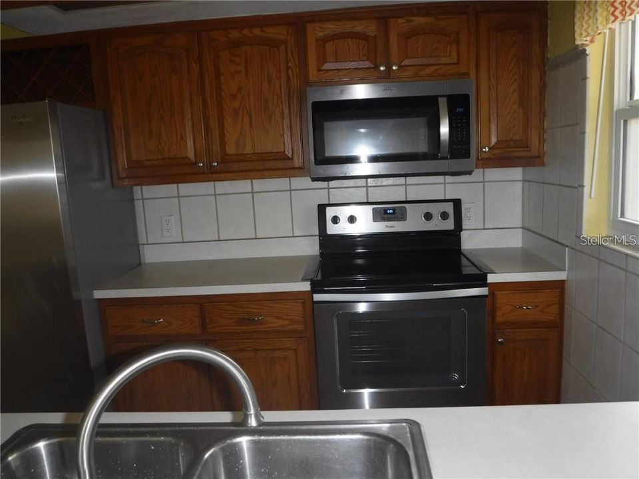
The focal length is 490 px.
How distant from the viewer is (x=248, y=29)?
7.22 feet

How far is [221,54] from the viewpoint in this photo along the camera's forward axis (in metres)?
2.22

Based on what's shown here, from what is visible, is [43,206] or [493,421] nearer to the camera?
[493,421]

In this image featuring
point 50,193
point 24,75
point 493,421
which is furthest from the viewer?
point 24,75

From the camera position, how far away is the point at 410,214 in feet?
8.16

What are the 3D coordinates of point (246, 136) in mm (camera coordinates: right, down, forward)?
(-337, -478, 2268)

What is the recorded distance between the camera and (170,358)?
2.30 feet

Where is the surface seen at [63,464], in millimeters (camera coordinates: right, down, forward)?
(-482, 425, 925)

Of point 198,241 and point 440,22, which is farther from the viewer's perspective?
point 198,241

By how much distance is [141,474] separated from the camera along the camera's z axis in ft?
2.99

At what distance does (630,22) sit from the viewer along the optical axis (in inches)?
64.2

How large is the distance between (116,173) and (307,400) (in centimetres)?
139

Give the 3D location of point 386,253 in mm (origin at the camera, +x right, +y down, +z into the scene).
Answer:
(340, 69, 2496)

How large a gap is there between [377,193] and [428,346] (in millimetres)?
853

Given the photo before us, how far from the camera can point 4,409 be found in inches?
79.8

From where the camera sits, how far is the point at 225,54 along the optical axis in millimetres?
2221

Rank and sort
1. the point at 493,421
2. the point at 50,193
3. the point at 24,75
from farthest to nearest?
the point at 24,75, the point at 50,193, the point at 493,421

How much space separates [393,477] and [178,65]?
2.00m

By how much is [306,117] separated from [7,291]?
4.71 feet

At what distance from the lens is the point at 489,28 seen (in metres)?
2.14

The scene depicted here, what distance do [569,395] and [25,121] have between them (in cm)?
245

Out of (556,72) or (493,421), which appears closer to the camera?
(493,421)

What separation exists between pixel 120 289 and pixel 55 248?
12.1 inches
